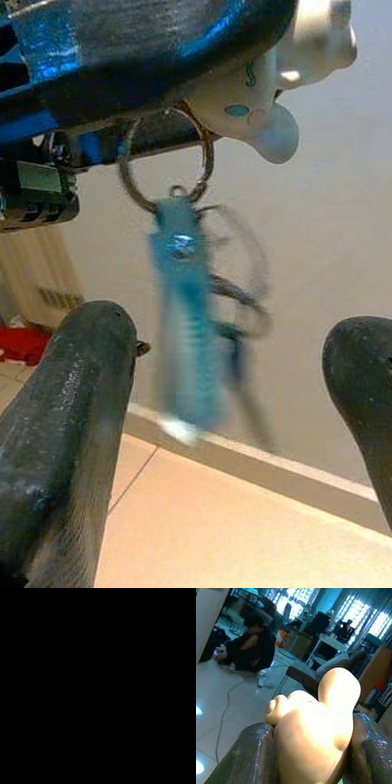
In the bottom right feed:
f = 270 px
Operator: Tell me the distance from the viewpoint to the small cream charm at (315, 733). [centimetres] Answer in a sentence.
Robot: The camera is separated from the small cream charm at (315, 733) by 8.0 centimetres.
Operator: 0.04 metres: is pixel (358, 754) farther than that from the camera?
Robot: Yes.
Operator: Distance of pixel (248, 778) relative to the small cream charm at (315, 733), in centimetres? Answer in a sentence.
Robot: The estimated distance from pixel (248, 778) to the small cream charm at (315, 733) is 2.6 centimetres.
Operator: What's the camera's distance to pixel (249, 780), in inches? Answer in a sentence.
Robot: The depth of pixel (249, 780) is 2.4 inches.
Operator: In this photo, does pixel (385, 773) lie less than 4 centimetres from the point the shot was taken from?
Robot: No.
